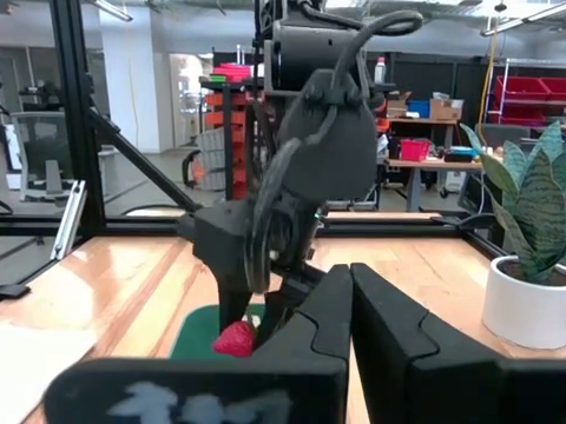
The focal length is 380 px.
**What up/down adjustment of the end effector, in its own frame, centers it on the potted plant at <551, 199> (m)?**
For the arm to point straight at the potted plant at <551, 199>, its up/down shift in the gripper frame is 0.060 m down.

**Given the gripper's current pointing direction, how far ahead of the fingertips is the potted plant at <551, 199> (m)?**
The approach depth from the fingertips to the potted plant at <551, 199> is about 0.252 m.

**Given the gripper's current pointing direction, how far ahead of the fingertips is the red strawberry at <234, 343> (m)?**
The approach depth from the fingertips to the red strawberry at <234, 343> is about 0.160 m.

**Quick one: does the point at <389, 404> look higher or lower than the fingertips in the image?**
The point at <389, 404> is lower in the image.

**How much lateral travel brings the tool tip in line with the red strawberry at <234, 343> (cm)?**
Lining my fingers up with the red strawberry at <234, 343> takes a sideways move of 7.4 cm left.

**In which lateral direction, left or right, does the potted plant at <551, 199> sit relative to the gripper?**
To grasp the potted plant at <551, 199>, the jaws have to slide right.

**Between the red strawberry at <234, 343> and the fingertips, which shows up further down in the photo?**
In the photo, the red strawberry at <234, 343> appears further down.

